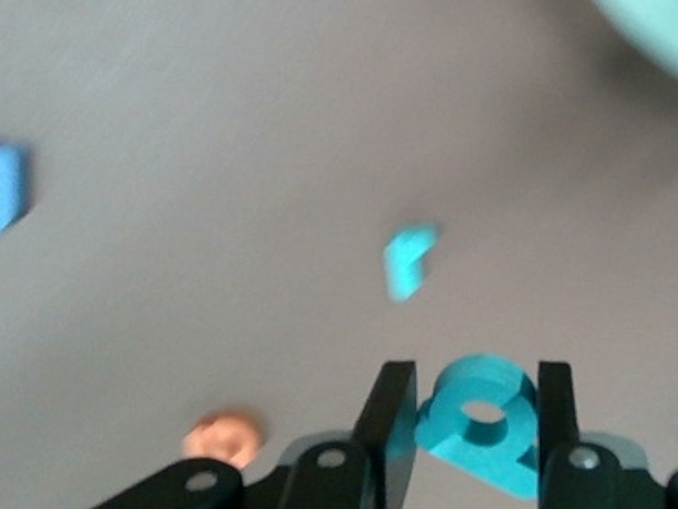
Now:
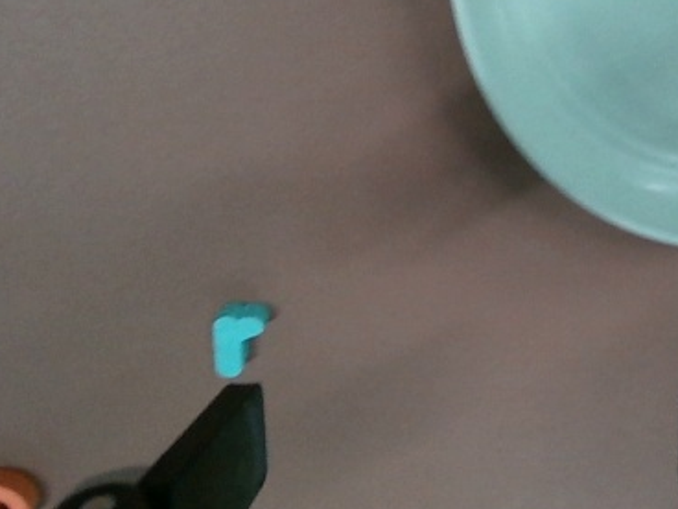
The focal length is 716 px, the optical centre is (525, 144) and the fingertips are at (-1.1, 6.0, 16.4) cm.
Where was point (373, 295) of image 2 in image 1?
[525, 203]
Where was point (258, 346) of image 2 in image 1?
[431, 261]
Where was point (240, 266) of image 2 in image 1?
[404, 195]
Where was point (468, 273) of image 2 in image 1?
[611, 175]
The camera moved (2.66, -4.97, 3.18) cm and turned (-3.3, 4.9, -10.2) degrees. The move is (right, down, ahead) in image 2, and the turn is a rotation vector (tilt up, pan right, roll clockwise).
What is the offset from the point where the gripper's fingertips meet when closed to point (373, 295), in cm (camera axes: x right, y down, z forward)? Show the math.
In image 1: (525, 203)
Lens distortion: small
With the camera's turn undone = (525, 203) rotated by (3.3, -4.9, 10.2) degrees = (457, 156)
Parallax in y = 156 - 295 = -139 px
Pixels from centre = 156 - 144 = 12 px
Depth = (focal length * move down - pixels from centre * move ahead) / parallax = (716 * (-4.97) - 12 * 3.18) / (-139) = (-3558.52 - 38.16) / (-139) = -3596.68 / (-139) = 25.9 cm
Right of the camera = (x - centre x) * depth / focal length = (373 - 525) * 25.9 / 716 = -5.5 cm
Down from the camera = (y - centre y) * depth / focal length = (295 - 144) * 25.9 / 716 = 5.5 cm
From the fingertips = (right, down, depth) - fingertips = (-5.5, 5.5, 25.9) - (-1.1, 6.0, 16.4) = (-4.4, -0.5, 9.5) cm
Would closing now pinch that exact spot? no
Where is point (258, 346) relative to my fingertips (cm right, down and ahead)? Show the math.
In image 1: (431, 261)
Lens distortion: small
With the camera's turn undone = (431, 261) rotated by (3.3, -4.9, 10.2) degrees = (353, 197)
Parallax in y = 197 - 346 = -149 px
Pixels from centre = 197 - 144 = 53 px
Depth = (focal length * move down - pixels from centre * move ahead) / parallax = (716 * (-4.97) - 53 * 3.18) / (-149) = (-3558.52 - 168.54) / (-149) = -3727.06 / (-149) = 25.0 cm
Right of the camera = (x - centre x) * depth / focal length = (258 - 525) * 25.0 / 716 = -9.3 cm
Down from the camera = (y - centre y) * depth / focal length = (346 - 144) * 25.0 / 716 = 7.1 cm
From the fingertips = (right, down, depth) - fingertips = (-9.3, 7.1, 25.0) - (-1.1, 6.0, 16.4) = (-8.2, 1.1, 8.6) cm
Would closing now pinch that exact spot? no
